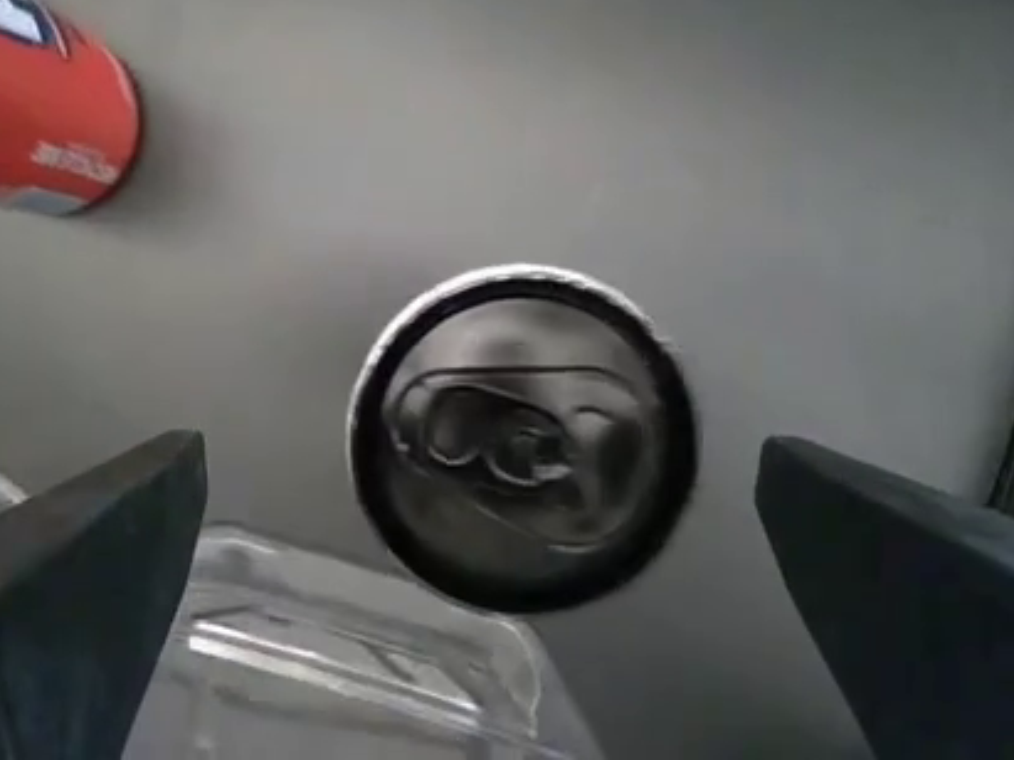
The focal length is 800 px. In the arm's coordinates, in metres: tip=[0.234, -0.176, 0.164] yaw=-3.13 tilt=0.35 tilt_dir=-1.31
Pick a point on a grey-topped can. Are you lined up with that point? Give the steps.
Grey-topped can: pixel (524, 437)
Spot straight below the gripper: (485, 437)
Gap right in the image ~ 0.006 m
Gap up in the image ~ 0.000 m
Image right, in the arm's axes = (cos(yaw), sin(yaw)) = (cos(-3.13), sin(-3.13)) = (-1.000, -0.012)
Image up, in the arm's axes = (-sin(yaw), cos(yaw)) = (0.012, -1.000)
Move = gap right * image right + gap up * image up = 0.006 * (-1.000, -0.012) + 0.000 * (0.012, -1.000) = (-0.006, 0.000) m
Target = tip + move = (0.234, -0.176) + (-0.006, 0.000) = (0.228, -0.176) m
Distance to move = sqrt((-0.006)**2 + 0.000**2) = 0.006 m
Lined up (within 0.02 m)? 0.006 < 0.02, so yes
